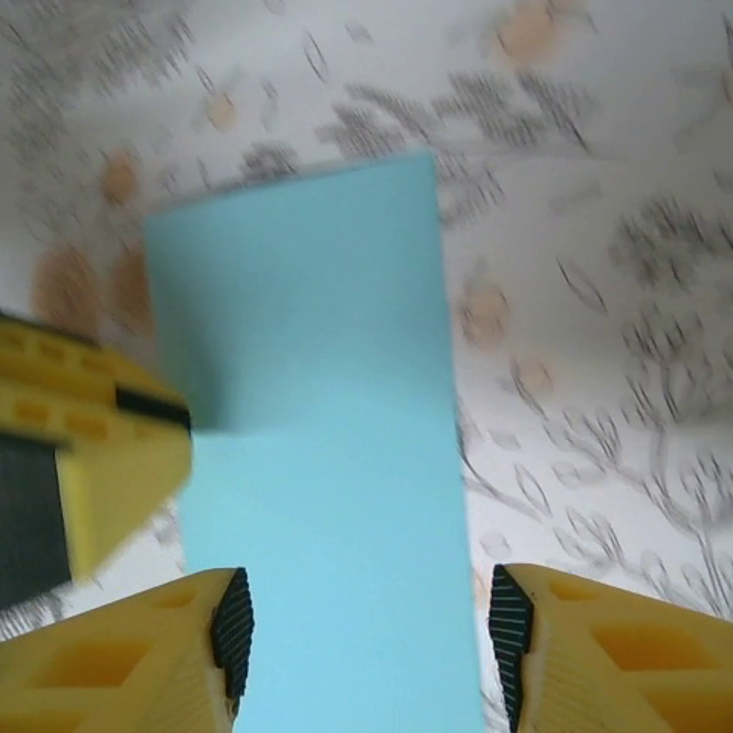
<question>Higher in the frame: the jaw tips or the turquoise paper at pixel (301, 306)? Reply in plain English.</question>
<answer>In the frame, the turquoise paper at pixel (301, 306) appears higher than the jaw tips.</answer>
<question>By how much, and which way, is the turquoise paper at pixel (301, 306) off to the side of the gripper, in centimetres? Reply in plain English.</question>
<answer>Relative to the jaws, the side-to-side position of the turquoise paper at pixel (301, 306) is 1.8 cm left.</answer>
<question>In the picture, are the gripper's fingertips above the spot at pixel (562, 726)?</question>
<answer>Yes.</answer>
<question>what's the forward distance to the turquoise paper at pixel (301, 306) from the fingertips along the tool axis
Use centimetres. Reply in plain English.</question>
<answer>Along the gripper's pointing direction, the turquoise paper at pixel (301, 306) lies ahead of the fingertips by 8.7 cm.</answer>
